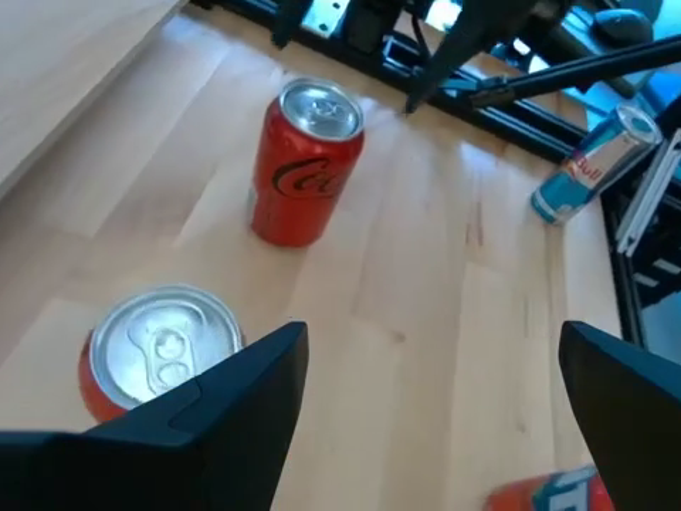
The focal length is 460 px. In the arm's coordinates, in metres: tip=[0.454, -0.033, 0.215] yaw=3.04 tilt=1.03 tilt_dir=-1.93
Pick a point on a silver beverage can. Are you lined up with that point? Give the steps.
Silver beverage can: at (166, 334)
Spot straight below the gripper: (260, 492)
Offset right in the image: about -0.065 m
Offset up in the image: about 0.034 m
Image right, in the arm's axes = (cos(yaw), sin(yaw)) = (cos(3.04), sin(3.04)) = (-0.995, 0.101)
Image up, in the arm's axes = (-sin(yaw), cos(yaw)) = (-0.101, -0.995)
Move = offset right * image right + offset up * image up = -0.065 * (-0.995, 0.101) + 0.034 * (-0.101, -0.995) = (0.061, -0.040) m
New position = tip + move = (0.454, -0.033) + (0.061, -0.040) = (0.515, -0.073) m
Distance to move = sqrt(0.061^2 + (-0.040)^2) = 0.073 m
Lined up (within 0.02 m)? 0.073 >= 0.02, so no
